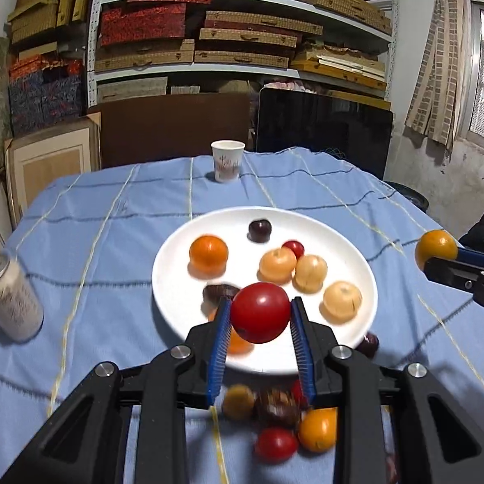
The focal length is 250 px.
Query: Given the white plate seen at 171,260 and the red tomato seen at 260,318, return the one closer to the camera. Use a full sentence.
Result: In the depth comparison of the white plate seen at 171,260 and the red tomato seen at 260,318, the closer one is the red tomato.
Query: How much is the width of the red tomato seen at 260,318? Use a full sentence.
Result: In reality, the red tomato seen at 260,318 is 1 in wide.
